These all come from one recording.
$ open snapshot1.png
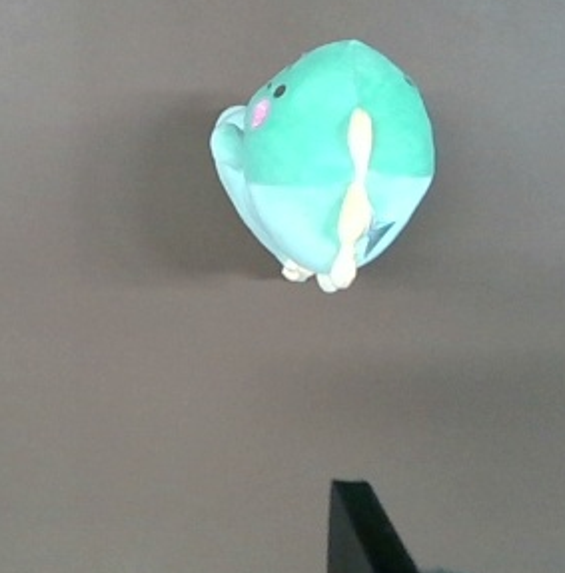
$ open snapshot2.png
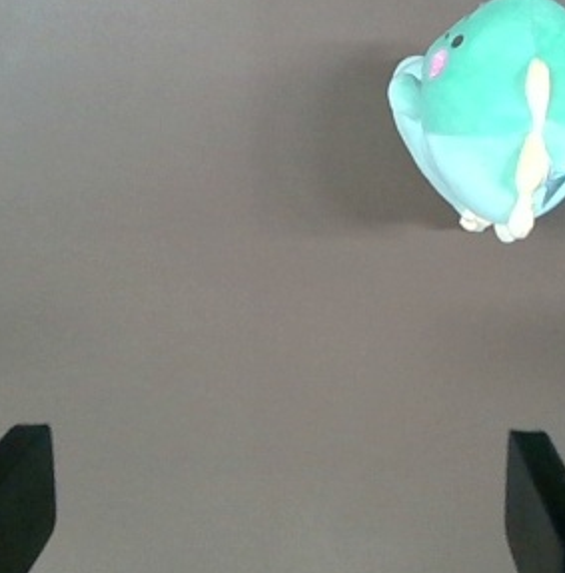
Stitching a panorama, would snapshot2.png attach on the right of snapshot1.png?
no
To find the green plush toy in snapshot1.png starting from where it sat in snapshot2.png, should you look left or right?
left
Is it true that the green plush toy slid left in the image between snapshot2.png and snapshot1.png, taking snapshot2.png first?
yes
